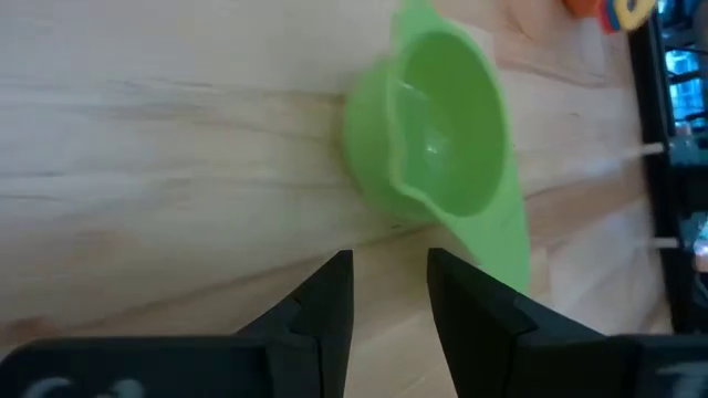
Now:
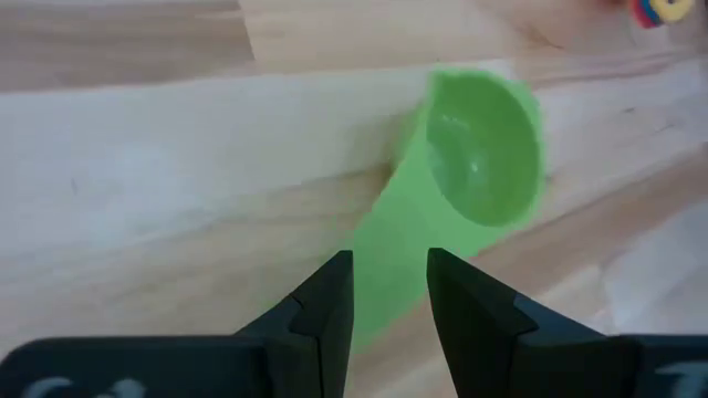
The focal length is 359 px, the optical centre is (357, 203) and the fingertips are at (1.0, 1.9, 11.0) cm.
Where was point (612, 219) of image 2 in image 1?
[558, 210]
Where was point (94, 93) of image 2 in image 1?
out of view
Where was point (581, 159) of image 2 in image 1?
[536, 148]
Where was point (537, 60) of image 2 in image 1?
[510, 41]
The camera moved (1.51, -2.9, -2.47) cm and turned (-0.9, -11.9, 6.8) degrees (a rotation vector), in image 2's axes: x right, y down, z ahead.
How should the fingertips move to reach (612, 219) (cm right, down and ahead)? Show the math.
In image 1: (558, 210)
Lens distortion: small
With the camera's turn undone = (558, 210) rotated by (0.9, 11.9, -6.8) degrees = (670, 172)
Parallax in x = 670 - 612 = 58 px
Pixels from centre = 670 - 357 = 313 px
Depth = (focal length * move right - pixels from centre * move ahead) / parallax = (359 * 1.51 - 313 * (-2.47)) / 58 = (542.09 - (-773.11)) / 58 = 1315.2 / 58 = 22.7 cm
Right of the camera ~ 16.3 cm
Down from the camera ~ 1.0 cm
Offset = (right, down, depth) - fingertips = (16.3, 1.0, 22.7) - (1.0, 1.9, 11.0) = (15.3, -0.9, 11.7) cm
Is that point where the fingertips would close? no
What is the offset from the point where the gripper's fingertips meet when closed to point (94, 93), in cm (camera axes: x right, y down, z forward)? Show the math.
In image 1: out of view, so can't triangulate
Depth ~ 11.8 cm
Right of the camera = (x - centre x) * depth / focal length = (94 - 357) * 11.8 / 359 = -8.6 cm
Down from the camera = (y - centre y) * depth / focal length = (93 - 203) * 11.8 / 359 = -3.6 cm
Offset = (right, down, depth) - fingertips = (-8.6, -3.6, 11.8) - (1.0, 1.9, 11.0) = (-9.6, -5.5, 0.8) cm
Is that point where the fingertips would close? no
